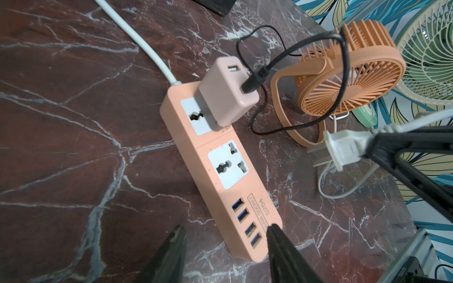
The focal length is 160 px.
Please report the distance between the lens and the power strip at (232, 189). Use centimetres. Approximately 13.7 cm
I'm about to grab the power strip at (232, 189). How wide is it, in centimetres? Approximately 5.6 cm
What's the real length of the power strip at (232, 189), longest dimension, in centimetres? Approximately 15.7 cm
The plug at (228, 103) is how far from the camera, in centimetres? Approximately 11.9 cm
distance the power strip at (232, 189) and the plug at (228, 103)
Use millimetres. Approximately 68 mm
